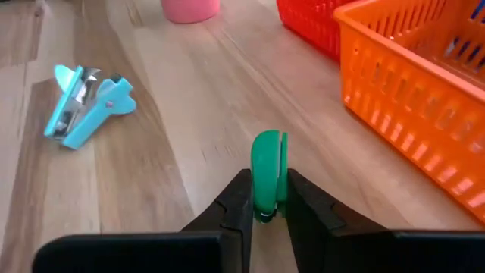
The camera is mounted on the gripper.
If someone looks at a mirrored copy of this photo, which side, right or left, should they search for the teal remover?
right
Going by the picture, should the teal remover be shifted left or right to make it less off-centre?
right
